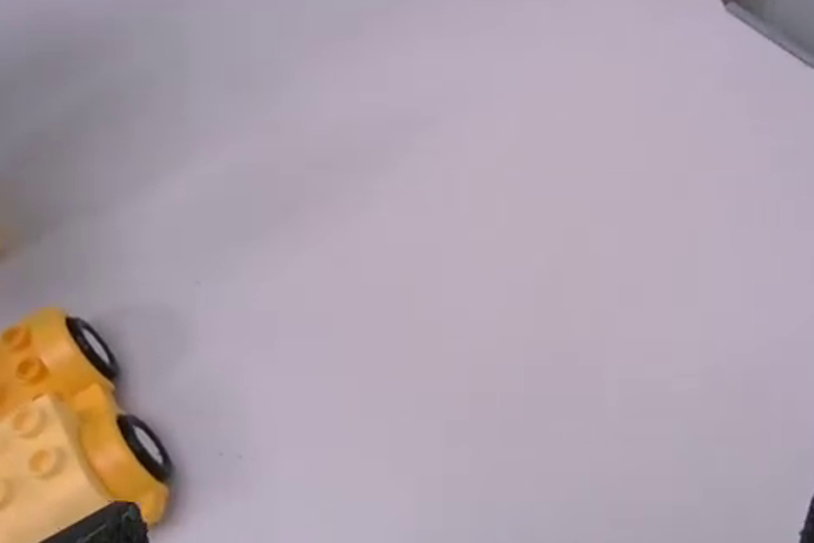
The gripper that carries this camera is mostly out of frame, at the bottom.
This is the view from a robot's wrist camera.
Should you shift left or right to be lined up with the yellow block at (29, 475)?
Left

how far is the yellow block at (29, 475) in front of gripper along the direction its pointing
Around 8.6 cm

